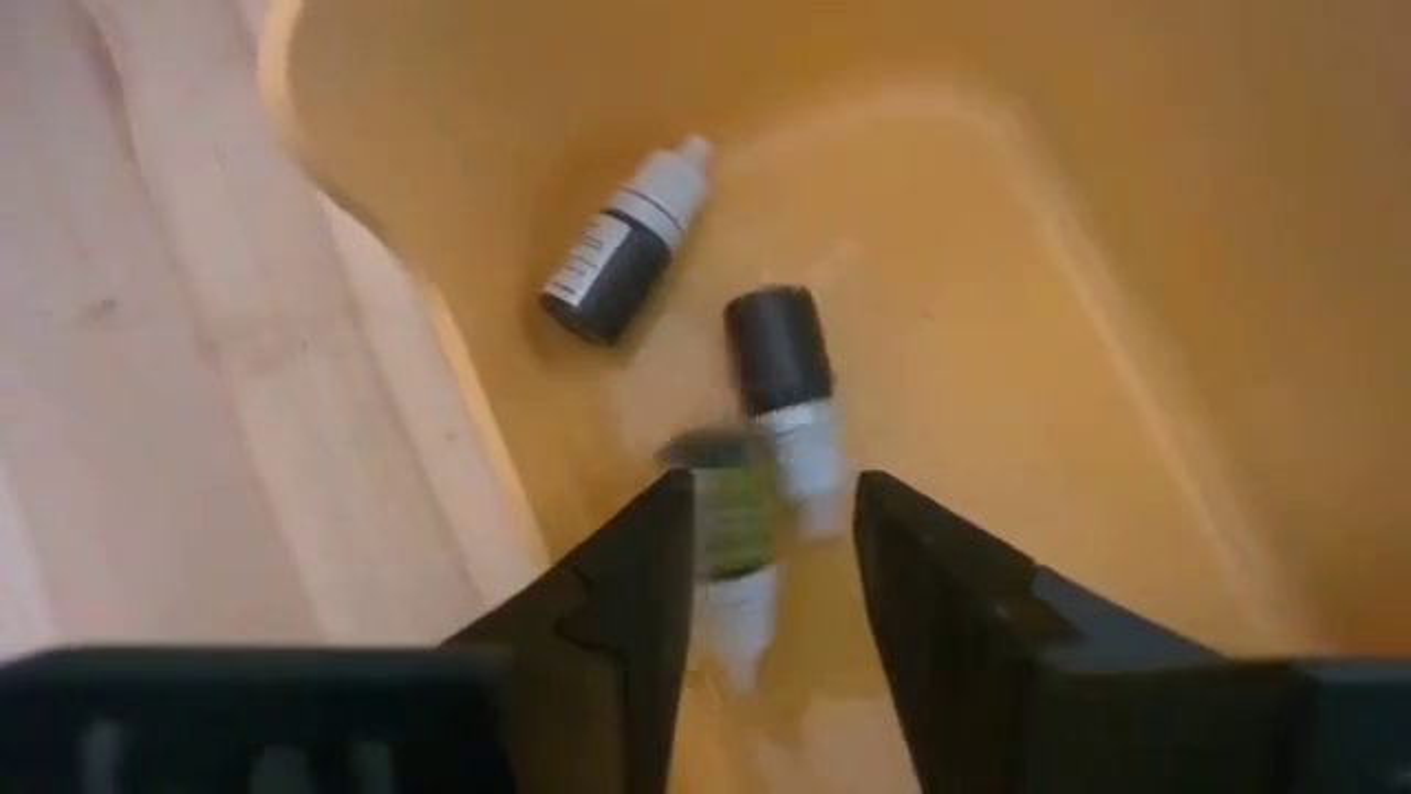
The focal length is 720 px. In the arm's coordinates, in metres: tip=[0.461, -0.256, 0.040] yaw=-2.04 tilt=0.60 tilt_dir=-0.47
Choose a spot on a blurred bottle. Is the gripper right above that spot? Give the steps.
Blurred bottle: at (733, 530)
Going straight down, the gripper lands at: (762, 527)
Gap right in the picture ≈ -0.005 m
Gap up in the picture ≈ 0.000 m
Picture right, in the arm's axes = (cos(yaw), sin(yaw)) = (cos(-2.04), sin(-2.04)) = (-0.452, -0.892)
Picture up, in the arm's axes = (-sin(yaw), cos(yaw)) = (0.892, -0.452)
Move = gap right × picture right + gap up × picture up = -0.005 × (-0.452, -0.892) + 0.000 × (0.892, -0.452) = (0.002, 0.004) m
New position = tip + move = (0.461, -0.256) + (0.002, 0.004) = (0.463, -0.252) m
Length of the move = √(0.002² + 0.004²) = 0.004 m
Lined up (within 0.02 m)? 0.004 < 0.02, so yes
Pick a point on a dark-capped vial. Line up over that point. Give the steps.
Dark-capped vial: at (785, 398)
Going straight down, the gripper lands at: (762, 527)
Gap right in the picture ≈ 0.005 m
Gap up in the picture ≈ 0.025 m
Picture right, in the arm's axes = (cos(yaw), sin(yaw)) = (cos(-2.04), sin(-2.04)) = (-0.452, -0.892)
Picture up, in the arm's axes = (-sin(yaw), cos(yaw)) = (0.892, -0.452)
Move = gap right × picture right + gap up × picture up = 0.005 × (-0.452, -0.892) + 0.025 × (0.892, -0.452) = (0.020, -0.016) m
New position = tip + move = (0.461, -0.256) + (0.020, -0.016) = (0.481, -0.272) m
Length of the move = √(0.020² + (-0.016)²) = 0.026 m
Lined up already (within 0.02 m)? 0.026 ≥ 0.02, so no
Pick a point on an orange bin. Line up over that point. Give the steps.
Orange bin: at (995, 221)
Going straight down, the gripper lands at: (762, 527)
Gap right in the picture ≈ 0.054 m
Gap up in the picture ≈ 0.068 m
Picture right, in the arm's axes = (cos(yaw), sin(yaw)) = (cos(-2.04), sin(-2.04)) = (-0.452, -0.892)
Picture up, in the arm's axes = (-sin(yaw), cos(yaw)) = (0.892, -0.452)
Move = gap right × picture right + gap up × picture up = 0.054 × (-0.452, -0.892) + 0.068 × (0.892, -0.452) = (0.036, -0.079) m
New position = tip + move = (0.461, -0.256) + (0.036, -0.079) = (0.497, -0.335) m
Length of the move = √(0.036² + (-0.079)²) = 0.087 m
Lined up already (within 0.02 m)? 0.087 ≥ 0.02, so no
